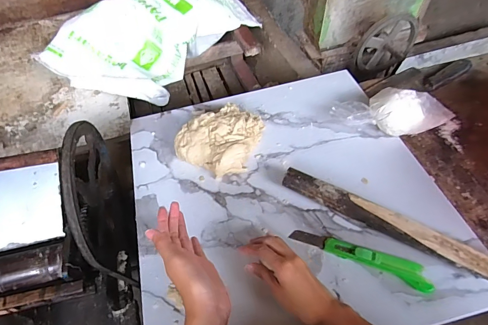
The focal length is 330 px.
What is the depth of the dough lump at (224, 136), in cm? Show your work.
Edges: (187, 121), (252, 155)
True span across the line of sight ~ 13.9 cm
Span in the image = sqrt((252 - 187)**2 + (155 - 121)**2) = 73 px
Depth = focal length * true span / span in the image = 330 * 13.9 / 73 = 62.8 cm
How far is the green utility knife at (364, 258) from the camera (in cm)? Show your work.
Edges: (295, 230), (435, 288)
True span across the line of sight ~ 22.2 cm
Span in the image = sqrt((435 - 295)**2 + (288 - 230)**2) = 152 px
Depth = focal length * true span / span in the image = 330 * 22.2 / 152 = 48.2 cm
